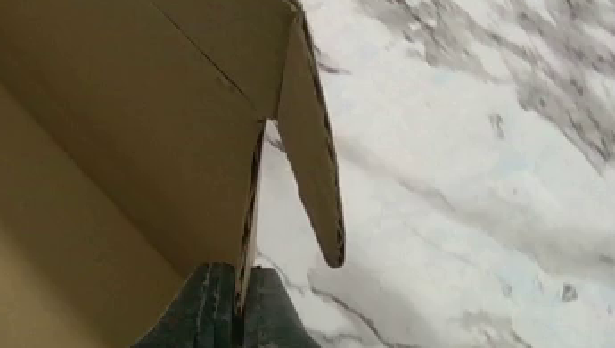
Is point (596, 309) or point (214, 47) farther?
point (596, 309)

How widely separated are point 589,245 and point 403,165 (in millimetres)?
82

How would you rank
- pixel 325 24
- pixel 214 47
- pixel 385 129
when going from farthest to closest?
pixel 325 24 → pixel 385 129 → pixel 214 47

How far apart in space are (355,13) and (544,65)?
0.091 metres

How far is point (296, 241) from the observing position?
11.91 inches

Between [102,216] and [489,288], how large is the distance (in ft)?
0.495

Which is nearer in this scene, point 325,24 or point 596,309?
point 596,309

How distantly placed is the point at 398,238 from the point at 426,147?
0.151 ft

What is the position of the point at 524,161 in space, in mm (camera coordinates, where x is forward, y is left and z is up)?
(339, -93, 5)

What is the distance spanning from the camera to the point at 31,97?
272mm

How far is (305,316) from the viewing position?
0.288m

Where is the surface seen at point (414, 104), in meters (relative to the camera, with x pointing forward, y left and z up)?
(0.344, -0.046, 0.030)

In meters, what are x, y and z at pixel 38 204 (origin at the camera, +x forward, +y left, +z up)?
(0.274, 0.097, -0.011)

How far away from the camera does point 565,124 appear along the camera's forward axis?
0.352 metres

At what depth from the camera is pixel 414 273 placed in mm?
304

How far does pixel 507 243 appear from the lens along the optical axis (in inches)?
12.49

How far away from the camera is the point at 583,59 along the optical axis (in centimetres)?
37.3

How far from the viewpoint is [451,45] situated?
1.192 feet

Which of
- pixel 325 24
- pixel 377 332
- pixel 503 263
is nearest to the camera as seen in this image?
pixel 377 332

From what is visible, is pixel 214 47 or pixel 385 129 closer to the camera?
pixel 214 47

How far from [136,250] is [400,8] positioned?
17.8 centimetres

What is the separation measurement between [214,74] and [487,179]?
0.694ft

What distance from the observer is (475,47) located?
365 mm
